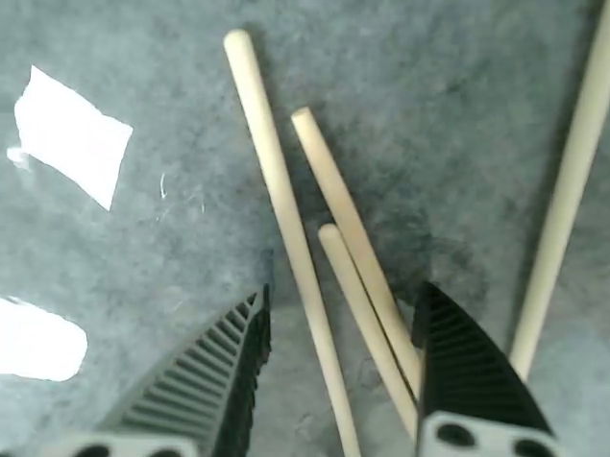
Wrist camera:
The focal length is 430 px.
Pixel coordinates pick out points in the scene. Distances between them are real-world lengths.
Measure the straight-line distance from the spot at [31, 18] to the spot at [365, 163]. No need to be exact. Write numbers in words.

seventy-two millimetres

How far off is the spot at [92, 441] from whoever took this picture? No need to be exact. Write numbers in words.

seventy-one millimetres

I'm trying to figure out if the spot at [207, 310] or the spot at [55, 149] is closer to the camera. Which?

the spot at [55, 149]

What's the depth of the spot at [389, 399] in this frame? No need to be exact. Write numbers in words.

one hundred thirty-three millimetres

What's the depth to the spot at [365, 163]? No need to be exact. Write numbers in words.

ninety-six millimetres

Let me know the depth of the spot at [320, 57]. No need to be exact. Write numbers in words.

eighty-five millimetres

Tell me the distance from the camera to the spot at [31, 18]. No need to be exact. Write numbers in words.

eighty-three millimetres

How far is the spot at [207, 310] located from the spot at [92, 441]? No need to be exact. Write numbers in words.

forty-nine millimetres

